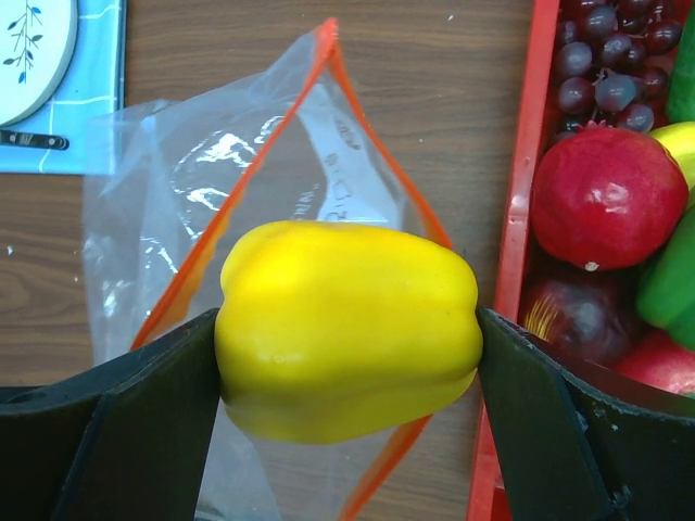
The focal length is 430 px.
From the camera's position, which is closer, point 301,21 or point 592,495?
point 592,495

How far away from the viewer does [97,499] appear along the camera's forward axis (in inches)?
2.85

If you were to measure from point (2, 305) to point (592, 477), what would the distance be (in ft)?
1.79

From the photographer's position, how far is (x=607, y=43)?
253mm

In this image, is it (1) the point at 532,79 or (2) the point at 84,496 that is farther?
(1) the point at 532,79

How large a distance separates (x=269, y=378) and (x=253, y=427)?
25mm

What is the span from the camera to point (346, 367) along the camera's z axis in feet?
0.37

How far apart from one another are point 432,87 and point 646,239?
0.650 ft

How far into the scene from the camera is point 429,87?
335 millimetres

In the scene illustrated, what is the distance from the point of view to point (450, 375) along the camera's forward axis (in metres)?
0.12

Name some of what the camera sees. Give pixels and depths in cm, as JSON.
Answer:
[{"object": "yellow pepper", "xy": [348, 315], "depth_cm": 11.5}, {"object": "table", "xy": [456, 87], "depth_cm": 33.0}]

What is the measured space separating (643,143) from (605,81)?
6.0cm

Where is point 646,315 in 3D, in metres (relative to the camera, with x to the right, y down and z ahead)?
(0.155, 0.026, 0.226)

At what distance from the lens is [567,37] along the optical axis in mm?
259

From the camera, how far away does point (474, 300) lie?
0.448 feet

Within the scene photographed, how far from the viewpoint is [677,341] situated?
0.730ft

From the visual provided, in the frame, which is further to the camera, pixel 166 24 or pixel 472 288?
pixel 166 24

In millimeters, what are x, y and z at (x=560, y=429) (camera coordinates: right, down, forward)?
(41, 33, 85)
